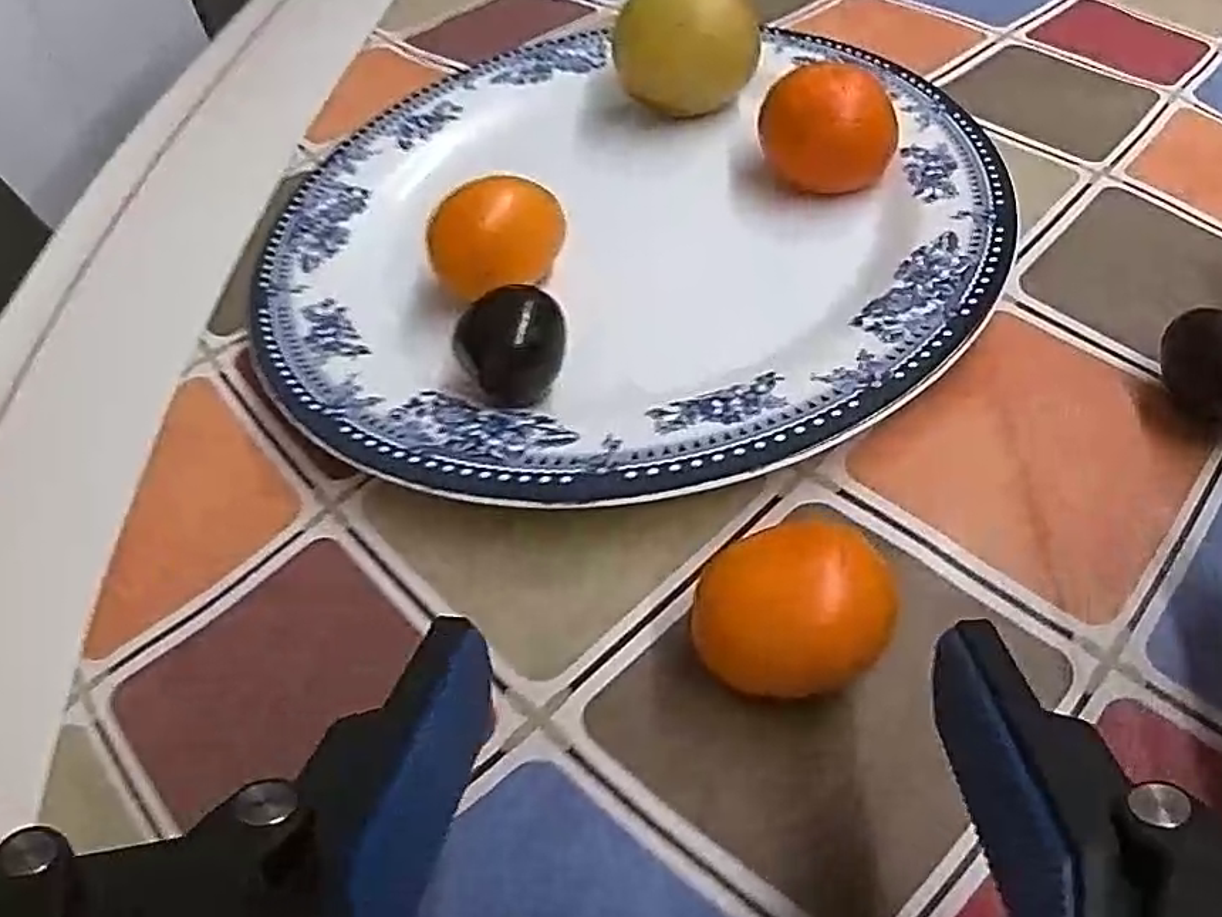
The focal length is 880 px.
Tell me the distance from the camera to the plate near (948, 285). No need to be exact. ~20 cm
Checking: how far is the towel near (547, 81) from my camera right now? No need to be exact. can't see any towel
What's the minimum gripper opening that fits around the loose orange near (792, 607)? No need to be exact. ~4 cm
